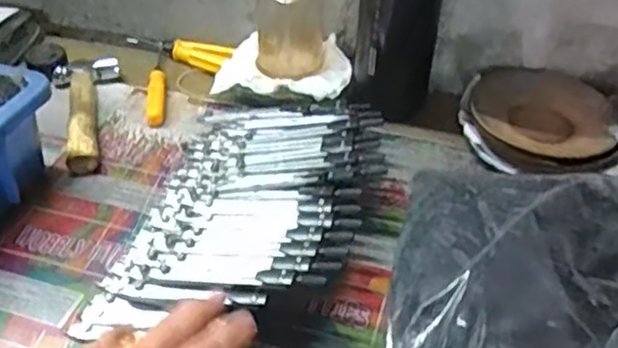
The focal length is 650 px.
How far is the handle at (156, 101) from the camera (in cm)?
58.7
